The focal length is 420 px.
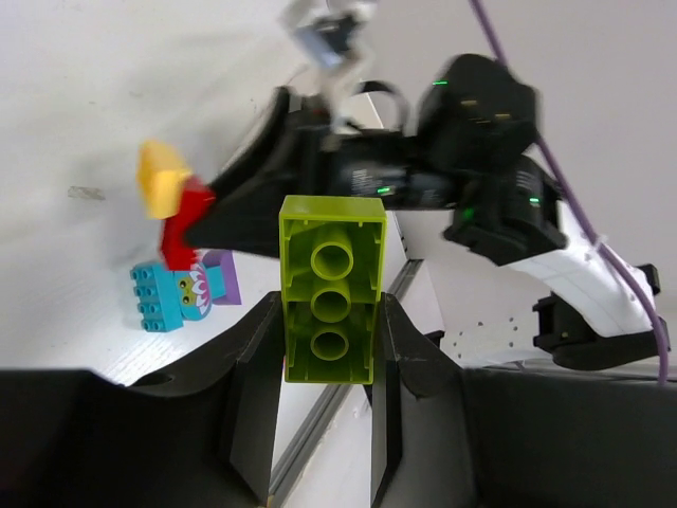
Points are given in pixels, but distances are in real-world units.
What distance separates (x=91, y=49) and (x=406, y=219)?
0.684m

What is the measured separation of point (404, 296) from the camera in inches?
34.01

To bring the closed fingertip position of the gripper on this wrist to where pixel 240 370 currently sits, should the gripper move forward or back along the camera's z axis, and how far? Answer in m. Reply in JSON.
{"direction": "back", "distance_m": 0.069}

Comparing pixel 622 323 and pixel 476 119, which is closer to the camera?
pixel 476 119

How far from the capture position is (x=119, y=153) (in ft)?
1.258

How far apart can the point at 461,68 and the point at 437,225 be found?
0.681 m

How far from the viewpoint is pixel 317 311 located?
0.440ft

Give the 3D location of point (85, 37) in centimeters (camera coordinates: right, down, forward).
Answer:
(-22.5, -19.6, 36.5)

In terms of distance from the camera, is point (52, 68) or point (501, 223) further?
point (52, 68)

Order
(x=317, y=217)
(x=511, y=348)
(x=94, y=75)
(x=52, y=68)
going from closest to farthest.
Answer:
(x=317, y=217)
(x=52, y=68)
(x=94, y=75)
(x=511, y=348)

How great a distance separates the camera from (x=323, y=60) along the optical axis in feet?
0.825

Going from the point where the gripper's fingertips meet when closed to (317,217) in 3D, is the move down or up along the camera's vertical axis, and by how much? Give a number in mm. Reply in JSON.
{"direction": "up", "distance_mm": 29}

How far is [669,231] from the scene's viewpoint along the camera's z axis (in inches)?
28.33

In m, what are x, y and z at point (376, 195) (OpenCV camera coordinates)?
(0.026, -0.044, 0.292)

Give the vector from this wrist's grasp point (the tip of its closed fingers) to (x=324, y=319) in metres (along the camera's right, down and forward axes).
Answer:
(0.002, 0.000, -0.034)

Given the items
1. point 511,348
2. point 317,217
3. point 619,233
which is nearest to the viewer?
point 317,217

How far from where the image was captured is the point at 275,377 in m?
0.076

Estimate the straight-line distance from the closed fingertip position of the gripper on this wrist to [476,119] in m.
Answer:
0.157

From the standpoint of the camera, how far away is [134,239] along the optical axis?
0.390 meters

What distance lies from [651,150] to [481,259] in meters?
0.358

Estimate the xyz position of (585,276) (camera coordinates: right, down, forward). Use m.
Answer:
(0.216, 0.017, 0.361)

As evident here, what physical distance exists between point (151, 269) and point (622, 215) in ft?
2.546

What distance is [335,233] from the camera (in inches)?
5.09

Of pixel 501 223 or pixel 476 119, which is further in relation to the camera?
pixel 501 223

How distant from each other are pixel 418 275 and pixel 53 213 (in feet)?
2.419

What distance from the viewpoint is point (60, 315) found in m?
0.332

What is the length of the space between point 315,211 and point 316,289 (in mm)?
25
